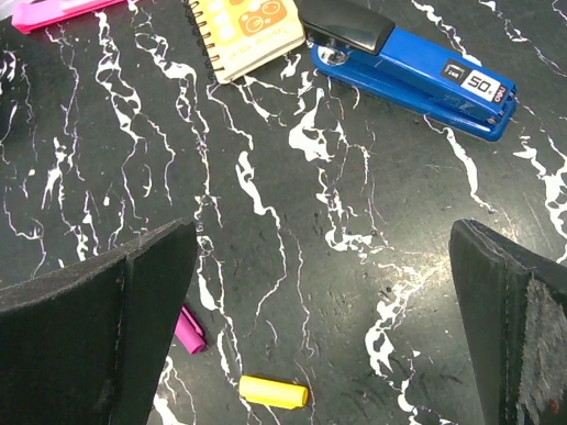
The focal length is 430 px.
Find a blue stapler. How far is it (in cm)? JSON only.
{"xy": [360, 48], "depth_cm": 26.5}
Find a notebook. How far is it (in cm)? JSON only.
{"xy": [243, 9], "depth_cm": 35.1}
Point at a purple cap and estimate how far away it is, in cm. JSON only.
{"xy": [187, 331], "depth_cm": 28.6}
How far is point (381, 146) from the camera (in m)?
0.299
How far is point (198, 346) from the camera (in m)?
0.282
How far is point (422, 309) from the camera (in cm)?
26.2
